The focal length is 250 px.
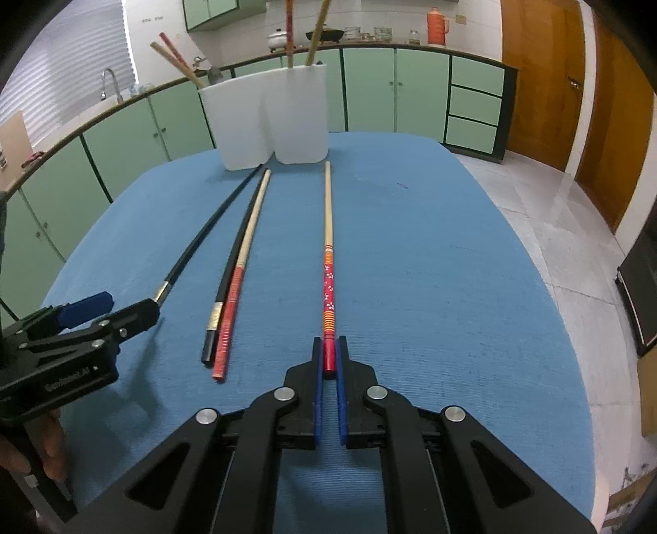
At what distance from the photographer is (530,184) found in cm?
125.0

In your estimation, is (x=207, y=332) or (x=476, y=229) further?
(x=476, y=229)

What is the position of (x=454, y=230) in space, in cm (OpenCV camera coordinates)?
(10.2, -4.0, 18.4)

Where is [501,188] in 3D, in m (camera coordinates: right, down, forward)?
(1.046, -0.550, 1.194)

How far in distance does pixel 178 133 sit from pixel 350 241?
5.810 ft

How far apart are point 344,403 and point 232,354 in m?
0.081

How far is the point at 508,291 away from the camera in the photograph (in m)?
0.141

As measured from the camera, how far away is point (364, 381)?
0.087 meters

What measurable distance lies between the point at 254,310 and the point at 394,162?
23.9cm

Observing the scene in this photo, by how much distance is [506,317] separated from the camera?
0.420ft

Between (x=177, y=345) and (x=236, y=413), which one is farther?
(x=177, y=345)

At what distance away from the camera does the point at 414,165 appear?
0.267 metres

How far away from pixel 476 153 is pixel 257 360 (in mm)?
1991

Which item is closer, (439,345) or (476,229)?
(439,345)

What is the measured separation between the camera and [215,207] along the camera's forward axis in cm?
23.9

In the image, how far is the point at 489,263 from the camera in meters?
0.158

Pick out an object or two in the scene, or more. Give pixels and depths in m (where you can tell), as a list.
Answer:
- red flowered chopstick [327, 254]: 0.171 m
- tiled floor [554, 230]

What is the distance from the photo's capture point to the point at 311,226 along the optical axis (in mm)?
198
